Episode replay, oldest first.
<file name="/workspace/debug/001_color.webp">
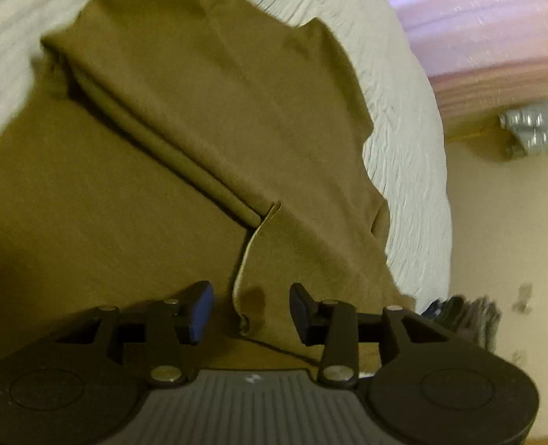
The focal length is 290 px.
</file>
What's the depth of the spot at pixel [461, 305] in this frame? Roughly 67.1 cm
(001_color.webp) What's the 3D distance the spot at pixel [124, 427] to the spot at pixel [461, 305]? Roughly 86.3 cm
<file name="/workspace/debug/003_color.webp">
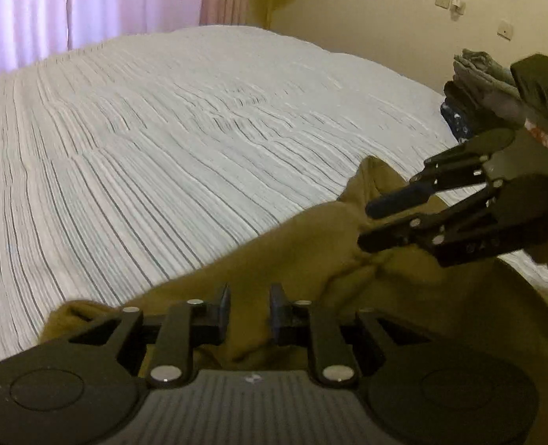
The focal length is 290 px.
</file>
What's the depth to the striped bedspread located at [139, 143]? Roughly 30.0 cm
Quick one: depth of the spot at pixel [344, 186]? Roughly 29.9 cm
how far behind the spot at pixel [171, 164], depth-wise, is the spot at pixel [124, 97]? Roughly 11.4 cm
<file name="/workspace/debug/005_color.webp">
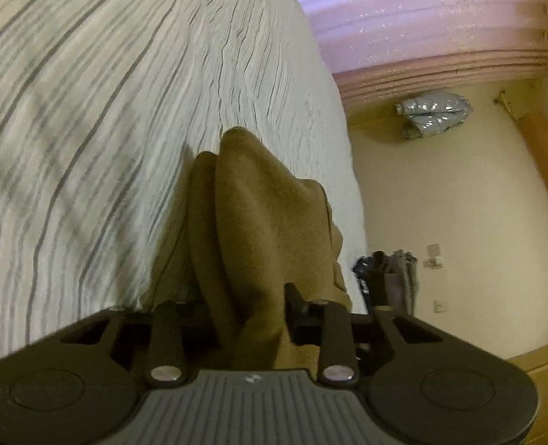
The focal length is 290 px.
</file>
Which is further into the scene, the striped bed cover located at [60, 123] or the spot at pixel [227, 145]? The spot at pixel [227, 145]
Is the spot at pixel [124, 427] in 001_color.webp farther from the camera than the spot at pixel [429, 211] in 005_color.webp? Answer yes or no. No
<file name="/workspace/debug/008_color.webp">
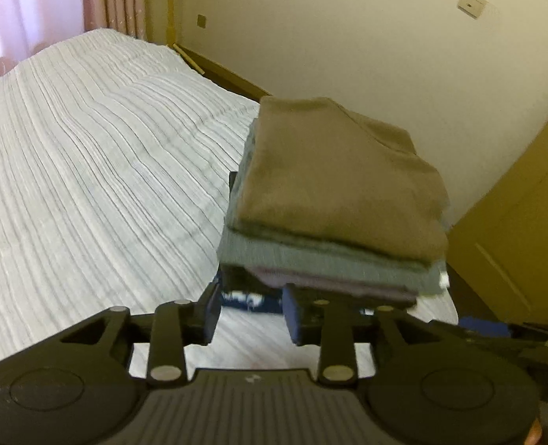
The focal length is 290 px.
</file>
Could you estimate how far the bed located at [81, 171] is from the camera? Roughly 46.7 cm
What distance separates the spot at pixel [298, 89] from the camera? Roughly 143.6 cm
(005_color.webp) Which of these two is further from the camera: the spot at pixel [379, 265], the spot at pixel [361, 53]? The spot at pixel [361, 53]
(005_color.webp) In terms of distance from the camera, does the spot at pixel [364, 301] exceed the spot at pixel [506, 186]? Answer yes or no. No
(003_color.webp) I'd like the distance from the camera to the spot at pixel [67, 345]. Roughly 6.1 cm
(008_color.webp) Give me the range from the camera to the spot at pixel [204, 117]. Roughly 58.7 cm
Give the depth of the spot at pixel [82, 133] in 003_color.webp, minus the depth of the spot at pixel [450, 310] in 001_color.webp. -36.2 cm
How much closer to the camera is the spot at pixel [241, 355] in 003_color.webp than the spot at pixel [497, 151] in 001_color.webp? 133.2 cm
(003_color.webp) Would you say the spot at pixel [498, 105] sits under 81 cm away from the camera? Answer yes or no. Yes
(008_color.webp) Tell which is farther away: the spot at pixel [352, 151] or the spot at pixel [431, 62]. The spot at pixel [431, 62]
